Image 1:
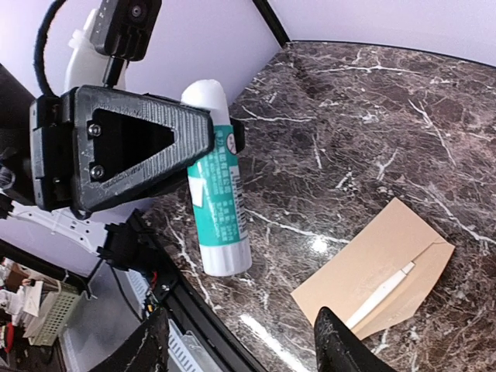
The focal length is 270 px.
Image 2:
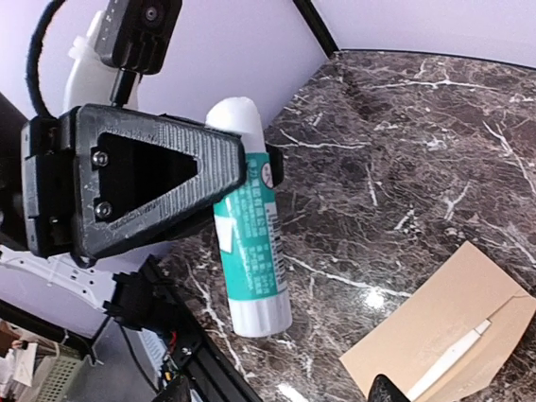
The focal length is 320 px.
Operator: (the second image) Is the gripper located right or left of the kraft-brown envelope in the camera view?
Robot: left
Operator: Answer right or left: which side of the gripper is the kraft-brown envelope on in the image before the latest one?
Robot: right
